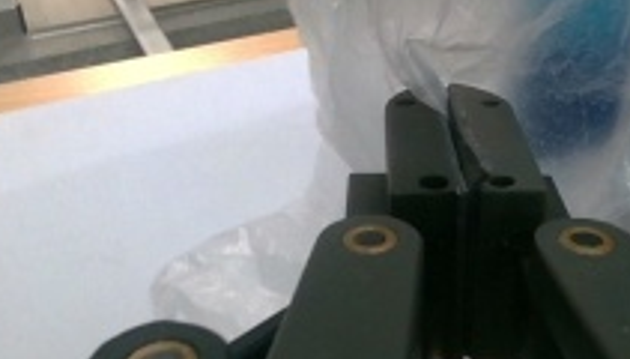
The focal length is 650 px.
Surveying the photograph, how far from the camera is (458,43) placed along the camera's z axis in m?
0.132

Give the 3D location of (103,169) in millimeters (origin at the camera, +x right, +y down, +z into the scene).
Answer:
(-127, -7, 414)

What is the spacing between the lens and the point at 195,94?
1.567 ft

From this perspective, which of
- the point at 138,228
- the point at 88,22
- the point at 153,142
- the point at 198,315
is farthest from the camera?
the point at 88,22

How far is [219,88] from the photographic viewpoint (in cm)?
48.3

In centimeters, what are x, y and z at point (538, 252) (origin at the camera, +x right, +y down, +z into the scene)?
(2.6, 0.9, 7.3)

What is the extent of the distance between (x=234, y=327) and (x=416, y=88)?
0.219 metres

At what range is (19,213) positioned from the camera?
0.383 m

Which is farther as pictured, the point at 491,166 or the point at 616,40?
the point at 616,40

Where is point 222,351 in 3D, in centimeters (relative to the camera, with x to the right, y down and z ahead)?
(-0.9, 1.6, 6.4)

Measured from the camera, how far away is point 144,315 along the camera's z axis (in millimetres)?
335

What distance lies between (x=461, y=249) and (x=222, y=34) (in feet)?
5.790

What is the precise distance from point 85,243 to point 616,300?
1.121ft

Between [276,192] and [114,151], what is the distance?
0.108m

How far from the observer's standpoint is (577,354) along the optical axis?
6.3cm

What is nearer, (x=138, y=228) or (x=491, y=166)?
(x=491, y=166)

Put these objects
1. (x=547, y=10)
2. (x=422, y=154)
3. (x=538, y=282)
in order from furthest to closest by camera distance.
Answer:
(x=547, y=10) > (x=422, y=154) > (x=538, y=282)

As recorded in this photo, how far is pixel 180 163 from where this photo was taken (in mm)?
420

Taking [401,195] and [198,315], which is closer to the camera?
[401,195]

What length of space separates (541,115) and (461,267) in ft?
0.209

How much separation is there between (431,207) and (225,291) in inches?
10.21

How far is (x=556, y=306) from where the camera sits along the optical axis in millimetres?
68

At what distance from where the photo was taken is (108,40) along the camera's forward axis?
1.724m
